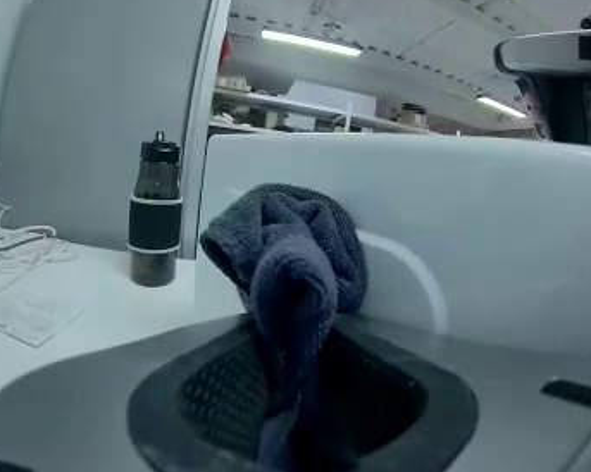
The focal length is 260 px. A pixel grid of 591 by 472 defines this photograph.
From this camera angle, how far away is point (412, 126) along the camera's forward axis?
11.191 ft

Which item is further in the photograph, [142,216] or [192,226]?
[192,226]

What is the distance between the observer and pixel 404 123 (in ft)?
11.329

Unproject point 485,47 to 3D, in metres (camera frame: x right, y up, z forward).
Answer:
(2.380, 2.206, 2.240)

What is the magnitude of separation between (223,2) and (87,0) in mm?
365

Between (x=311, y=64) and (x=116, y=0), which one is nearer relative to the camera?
(x=116, y=0)

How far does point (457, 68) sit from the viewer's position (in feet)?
9.752

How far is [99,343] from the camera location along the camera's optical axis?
0.913ft

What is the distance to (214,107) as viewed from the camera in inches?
116.96

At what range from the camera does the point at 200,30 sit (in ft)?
1.666

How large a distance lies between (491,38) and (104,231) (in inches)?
138.78

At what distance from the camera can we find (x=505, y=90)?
3.175 m

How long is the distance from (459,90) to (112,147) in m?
4.803

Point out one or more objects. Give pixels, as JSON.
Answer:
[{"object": "dark blue cloth", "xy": [283, 255]}]

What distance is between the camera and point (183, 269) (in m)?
0.523

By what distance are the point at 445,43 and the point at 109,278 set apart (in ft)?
12.785

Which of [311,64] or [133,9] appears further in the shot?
[311,64]

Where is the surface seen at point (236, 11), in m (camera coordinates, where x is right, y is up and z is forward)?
(-0.741, 2.758, 2.440)
